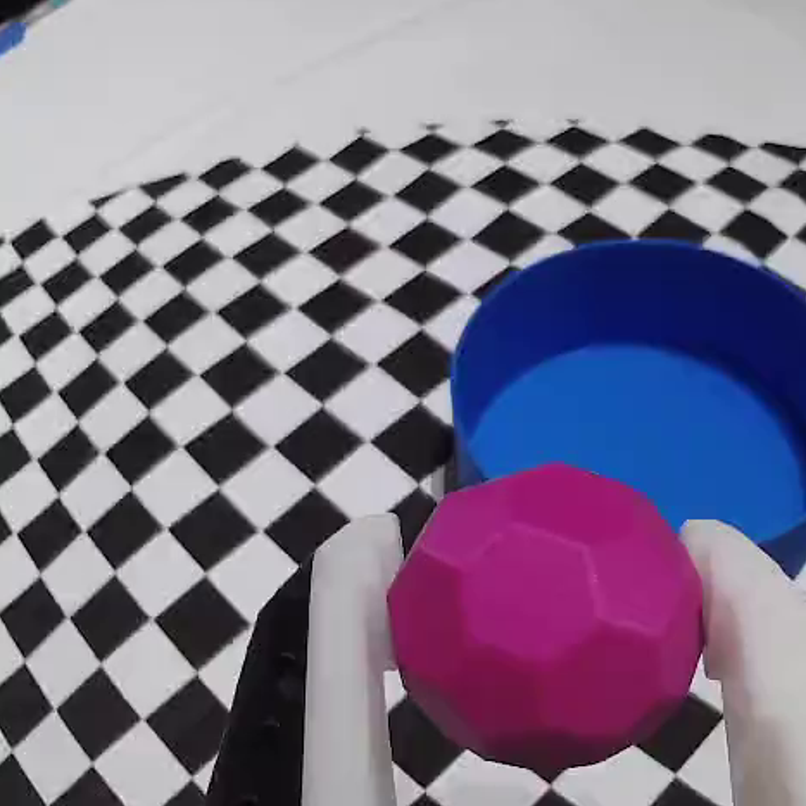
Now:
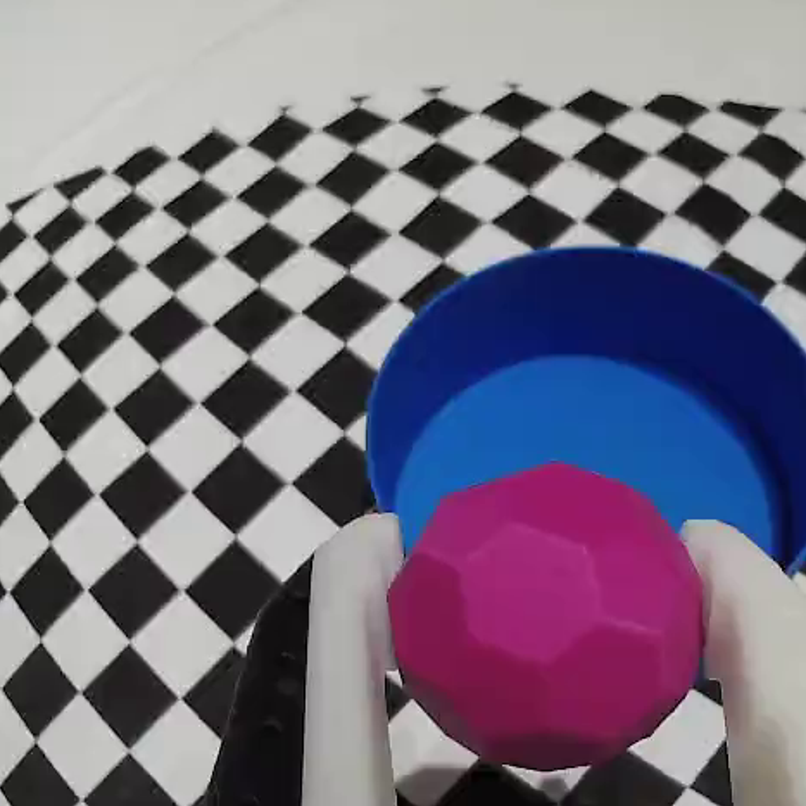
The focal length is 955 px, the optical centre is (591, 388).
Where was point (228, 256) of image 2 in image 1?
[311, 252]
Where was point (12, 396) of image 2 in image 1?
[97, 363]
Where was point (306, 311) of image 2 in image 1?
[385, 300]
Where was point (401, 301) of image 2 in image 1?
[473, 294]
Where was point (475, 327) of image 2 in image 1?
[544, 308]
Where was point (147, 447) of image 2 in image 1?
[231, 408]
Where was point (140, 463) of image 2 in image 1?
[223, 423]
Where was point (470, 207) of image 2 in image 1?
[536, 220]
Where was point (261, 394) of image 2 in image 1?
[342, 367]
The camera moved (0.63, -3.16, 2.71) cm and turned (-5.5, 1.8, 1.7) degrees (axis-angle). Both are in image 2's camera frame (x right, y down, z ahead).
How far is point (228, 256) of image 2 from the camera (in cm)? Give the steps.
Match in image 1: (311, 252)
Lens distortion: too large to triangulate
Depth: about 27.4 cm
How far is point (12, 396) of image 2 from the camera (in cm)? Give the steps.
Match in image 1: (97, 363)
Lens distortion: too large to triangulate
Depth: about 23.9 cm
